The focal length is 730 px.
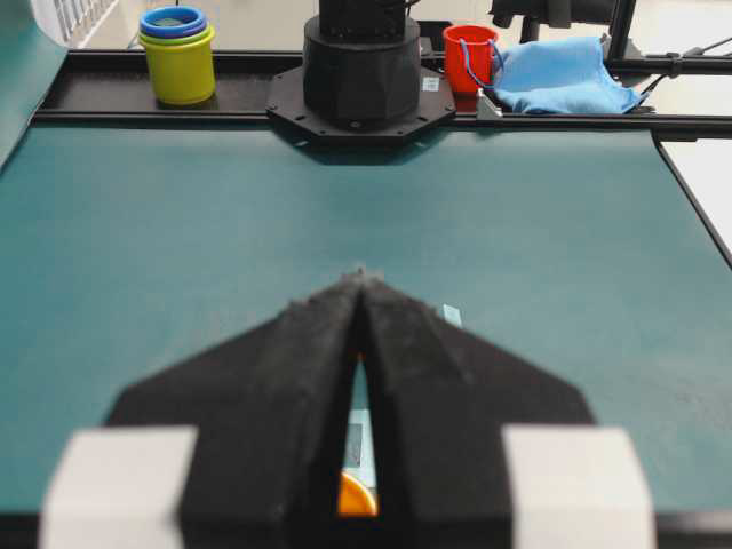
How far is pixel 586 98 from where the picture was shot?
1.273 feet

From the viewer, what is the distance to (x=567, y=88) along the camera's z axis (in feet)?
1.28
